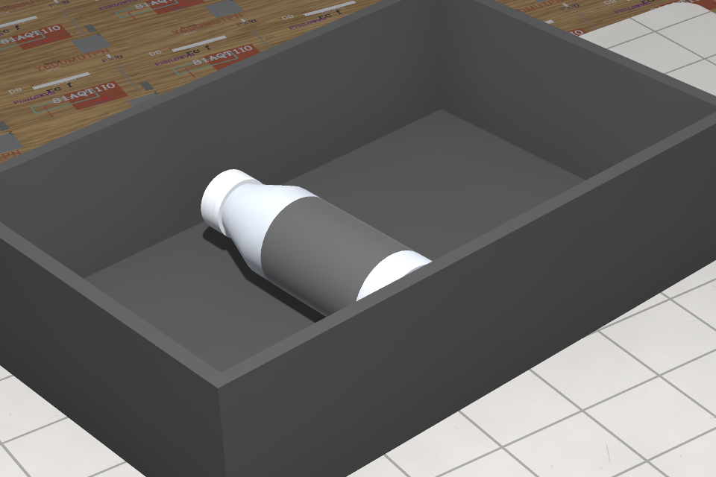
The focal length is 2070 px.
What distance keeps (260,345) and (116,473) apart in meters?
0.100

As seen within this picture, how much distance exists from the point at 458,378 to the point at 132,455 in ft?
0.454

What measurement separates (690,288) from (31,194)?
0.301 meters

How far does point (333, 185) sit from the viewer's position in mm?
1026

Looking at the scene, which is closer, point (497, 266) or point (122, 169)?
point (497, 266)

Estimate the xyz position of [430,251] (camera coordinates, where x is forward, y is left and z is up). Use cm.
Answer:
(97.1, -3.4, -0.6)

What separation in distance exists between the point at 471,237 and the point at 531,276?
11.4 centimetres

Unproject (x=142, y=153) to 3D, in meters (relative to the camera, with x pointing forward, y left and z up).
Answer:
(0.959, 0.100, 0.039)

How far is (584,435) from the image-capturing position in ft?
2.799

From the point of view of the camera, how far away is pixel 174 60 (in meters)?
2.728

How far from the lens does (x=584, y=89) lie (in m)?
0.995

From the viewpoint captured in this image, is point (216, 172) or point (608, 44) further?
point (608, 44)

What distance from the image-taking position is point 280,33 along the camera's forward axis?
2.781m

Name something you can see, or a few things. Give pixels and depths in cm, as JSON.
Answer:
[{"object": "bottle", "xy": [304, 241], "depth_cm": 90.9}]

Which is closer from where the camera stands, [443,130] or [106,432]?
[106,432]

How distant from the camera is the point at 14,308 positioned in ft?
2.877

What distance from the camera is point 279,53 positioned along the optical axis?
99.2 cm

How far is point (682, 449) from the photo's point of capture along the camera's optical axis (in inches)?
33.19
